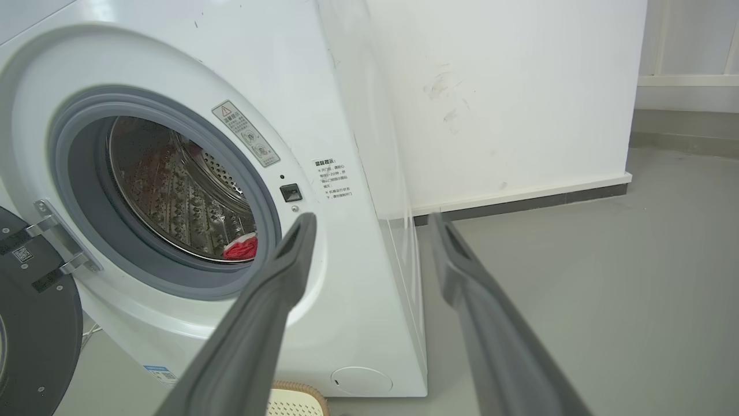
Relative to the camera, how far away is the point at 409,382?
0.509 meters

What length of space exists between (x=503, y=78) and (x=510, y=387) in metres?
0.877

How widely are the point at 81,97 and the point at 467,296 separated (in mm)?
457

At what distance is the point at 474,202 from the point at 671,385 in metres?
0.622

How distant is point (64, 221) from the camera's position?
1.399ft

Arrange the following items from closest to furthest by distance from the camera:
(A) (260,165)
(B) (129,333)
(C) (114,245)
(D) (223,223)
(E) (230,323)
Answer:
(E) (230,323)
(A) (260,165)
(C) (114,245)
(B) (129,333)
(D) (223,223)

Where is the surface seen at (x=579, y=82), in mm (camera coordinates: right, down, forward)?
(573, -329, 745)

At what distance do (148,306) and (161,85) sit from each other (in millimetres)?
422

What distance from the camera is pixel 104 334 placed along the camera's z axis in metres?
0.939

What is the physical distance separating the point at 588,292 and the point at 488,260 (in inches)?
9.54

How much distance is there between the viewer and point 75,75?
0.302 metres

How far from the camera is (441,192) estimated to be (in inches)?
38.15

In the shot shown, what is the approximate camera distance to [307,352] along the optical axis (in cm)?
48.7

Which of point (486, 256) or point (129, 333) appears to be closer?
point (129, 333)

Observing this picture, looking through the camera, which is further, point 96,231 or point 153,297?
point 153,297

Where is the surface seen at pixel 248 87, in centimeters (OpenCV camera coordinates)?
(-11.3, -11.2, 26.9)

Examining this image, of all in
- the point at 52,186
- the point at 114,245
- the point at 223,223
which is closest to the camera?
the point at 52,186

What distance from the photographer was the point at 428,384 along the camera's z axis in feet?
1.863

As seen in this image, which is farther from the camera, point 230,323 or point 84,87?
point 84,87

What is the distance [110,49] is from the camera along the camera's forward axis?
0.281 meters

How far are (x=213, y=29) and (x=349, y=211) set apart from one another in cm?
21.5

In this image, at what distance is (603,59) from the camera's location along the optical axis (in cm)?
71.0

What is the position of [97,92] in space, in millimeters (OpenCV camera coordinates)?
(-306, -127, 311)
